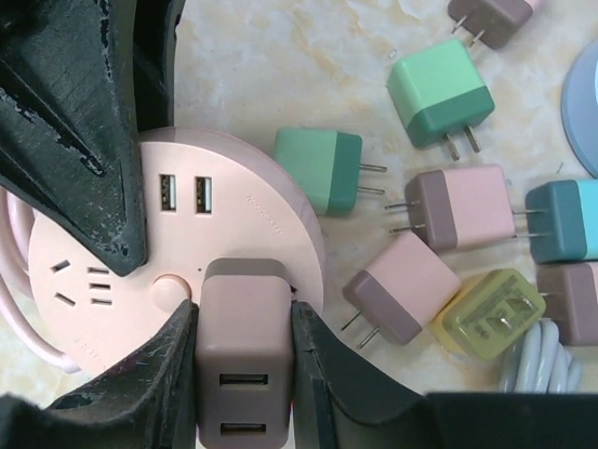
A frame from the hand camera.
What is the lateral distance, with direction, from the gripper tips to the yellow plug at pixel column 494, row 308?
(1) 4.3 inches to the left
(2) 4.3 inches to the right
(2) 4.3 inches to the right

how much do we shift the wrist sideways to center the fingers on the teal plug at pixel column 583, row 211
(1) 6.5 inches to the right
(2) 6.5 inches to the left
(1) 6.5 inches to the right

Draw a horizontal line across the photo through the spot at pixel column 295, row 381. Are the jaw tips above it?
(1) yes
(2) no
(1) yes

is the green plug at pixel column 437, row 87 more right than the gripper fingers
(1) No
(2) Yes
(2) Yes

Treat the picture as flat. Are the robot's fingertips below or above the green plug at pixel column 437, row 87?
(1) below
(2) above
(1) below

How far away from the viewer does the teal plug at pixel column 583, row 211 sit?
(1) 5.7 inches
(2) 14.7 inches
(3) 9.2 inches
(3) 9.2 inches

